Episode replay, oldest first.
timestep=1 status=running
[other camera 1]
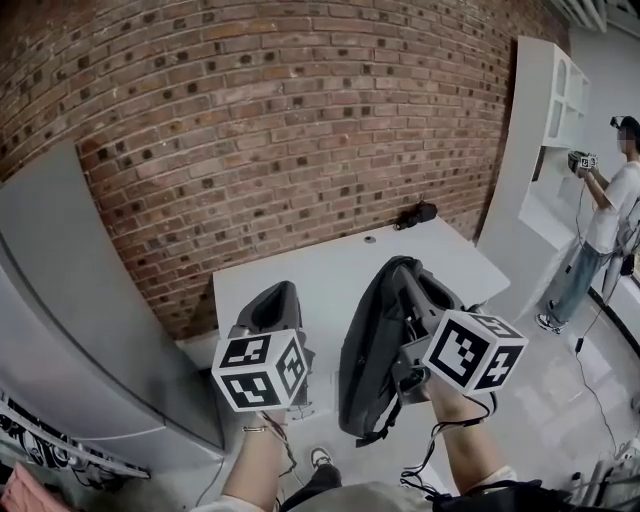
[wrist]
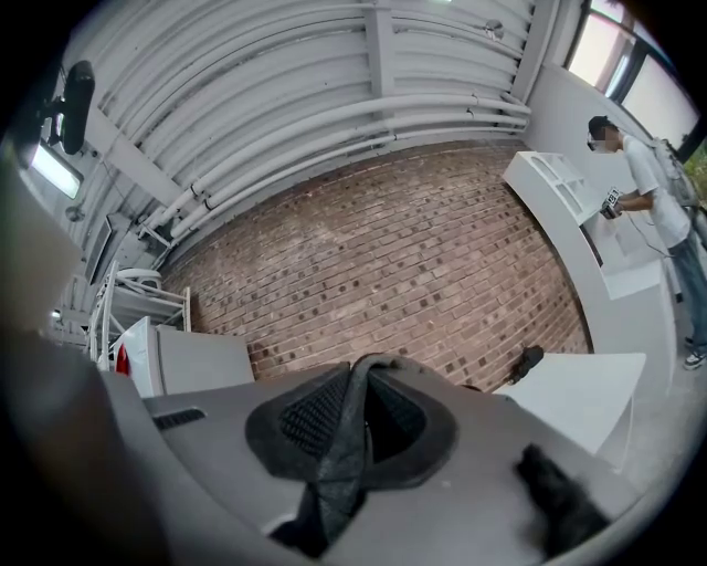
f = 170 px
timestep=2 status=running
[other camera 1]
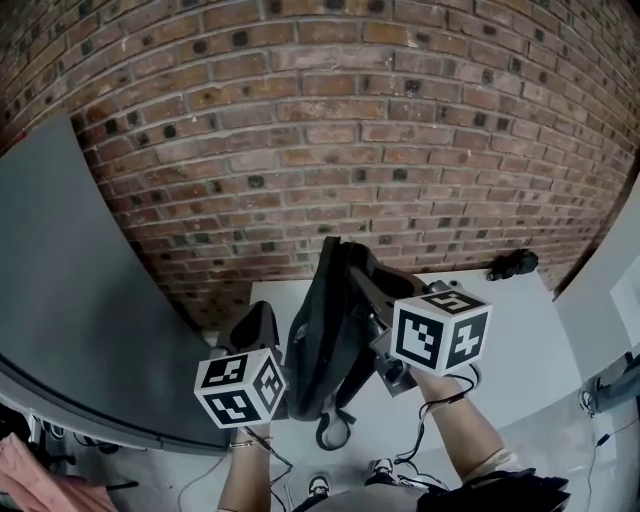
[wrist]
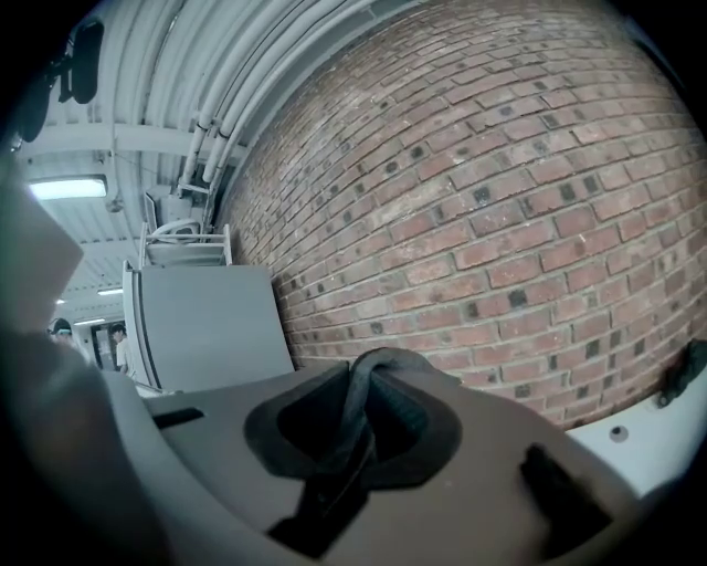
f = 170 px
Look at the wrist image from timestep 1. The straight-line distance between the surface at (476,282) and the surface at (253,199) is one thousand seven hundred forty millimetres.
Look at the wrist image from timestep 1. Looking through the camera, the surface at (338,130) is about nine hundred twenty-nine millimetres away.
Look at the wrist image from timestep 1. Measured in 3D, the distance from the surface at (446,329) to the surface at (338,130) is one thousand four hundred forty-three millimetres.
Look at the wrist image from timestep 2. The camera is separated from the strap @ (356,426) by eighty-nine millimetres.
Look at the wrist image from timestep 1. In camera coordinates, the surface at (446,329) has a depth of seven hundred sixty-eight millimetres.
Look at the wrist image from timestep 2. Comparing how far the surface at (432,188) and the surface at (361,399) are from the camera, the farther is the surface at (432,188).
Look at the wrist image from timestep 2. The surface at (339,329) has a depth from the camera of five hundred sixty-nine millimetres.
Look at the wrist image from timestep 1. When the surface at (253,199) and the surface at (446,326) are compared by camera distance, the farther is the surface at (253,199).
